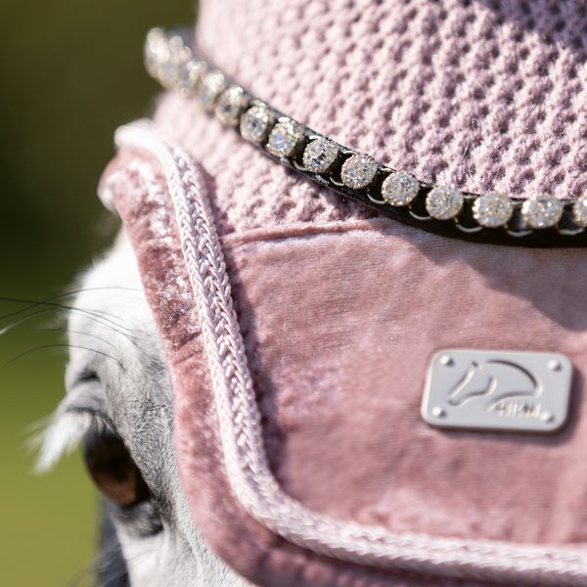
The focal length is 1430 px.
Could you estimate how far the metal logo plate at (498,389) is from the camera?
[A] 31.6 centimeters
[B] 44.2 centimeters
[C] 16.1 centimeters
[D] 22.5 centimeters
B
